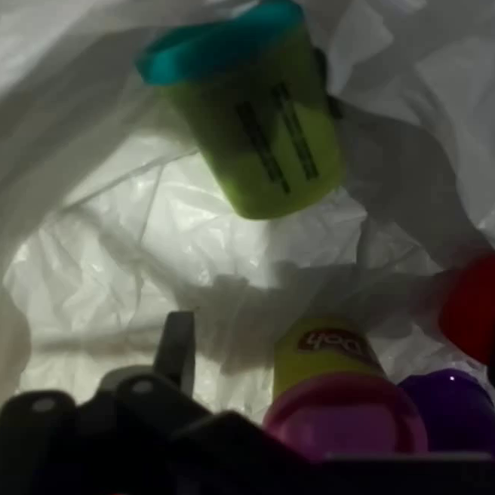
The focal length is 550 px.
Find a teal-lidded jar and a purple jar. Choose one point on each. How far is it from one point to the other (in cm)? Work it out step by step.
Teal-lidded jar: pixel (269, 130), depth ≈ 14.4 cm
Purple jar: pixel (457, 410), depth ≈ 20.2 cm
Difference across the image ≈ 11.5 cm
Depth difference = 20.2 − 14.4 = 5.8 cm
Straight-line distance = √(difference across the image² + depth difference²) = √(11.5² + 5.8²) = 12.9 cm
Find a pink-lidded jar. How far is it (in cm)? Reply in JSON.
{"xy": [343, 419], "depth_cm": 16.9}
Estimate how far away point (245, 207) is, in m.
0.163
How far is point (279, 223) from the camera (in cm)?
19.7
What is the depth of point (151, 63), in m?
0.140
